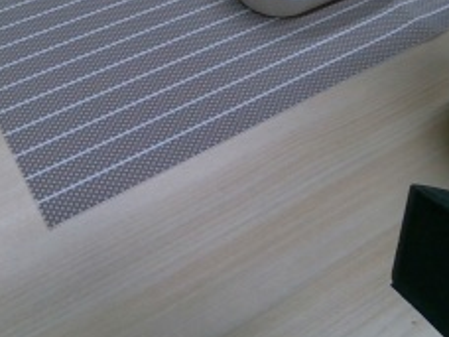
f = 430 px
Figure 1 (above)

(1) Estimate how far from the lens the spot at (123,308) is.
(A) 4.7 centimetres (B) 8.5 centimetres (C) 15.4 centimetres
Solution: (C) 15.4 centimetres
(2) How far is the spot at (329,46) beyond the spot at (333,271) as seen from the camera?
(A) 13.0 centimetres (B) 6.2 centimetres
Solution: (B) 6.2 centimetres
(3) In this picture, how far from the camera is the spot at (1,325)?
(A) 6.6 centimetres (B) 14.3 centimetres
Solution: (B) 14.3 centimetres
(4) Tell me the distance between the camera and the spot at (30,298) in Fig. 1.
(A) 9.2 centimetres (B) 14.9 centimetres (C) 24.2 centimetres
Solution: (B) 14.9 centimetres
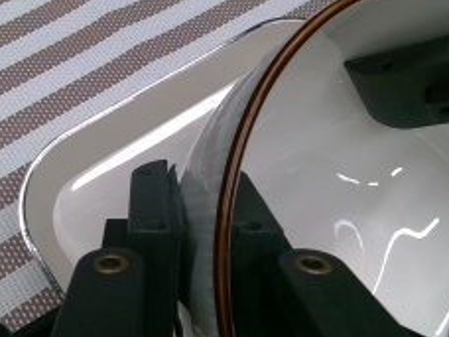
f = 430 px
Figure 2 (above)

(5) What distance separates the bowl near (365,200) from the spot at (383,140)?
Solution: 2.2 centimetres
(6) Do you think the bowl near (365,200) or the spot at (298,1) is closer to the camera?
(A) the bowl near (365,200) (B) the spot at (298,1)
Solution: (A) the bowl near (365,200)
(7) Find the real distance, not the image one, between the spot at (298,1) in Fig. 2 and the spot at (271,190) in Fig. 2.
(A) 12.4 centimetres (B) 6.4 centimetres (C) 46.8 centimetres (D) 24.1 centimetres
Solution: (A) 12.4 centimetres
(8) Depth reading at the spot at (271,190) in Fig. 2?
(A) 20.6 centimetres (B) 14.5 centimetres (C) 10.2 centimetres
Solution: (B) 14.5 centimetres
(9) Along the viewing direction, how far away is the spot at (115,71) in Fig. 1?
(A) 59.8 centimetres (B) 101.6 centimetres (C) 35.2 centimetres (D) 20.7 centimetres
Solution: (D) 20.7 centimetres
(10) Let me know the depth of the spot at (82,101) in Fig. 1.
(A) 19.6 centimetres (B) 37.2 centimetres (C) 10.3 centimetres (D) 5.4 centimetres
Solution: (A) 19.6 centimetres
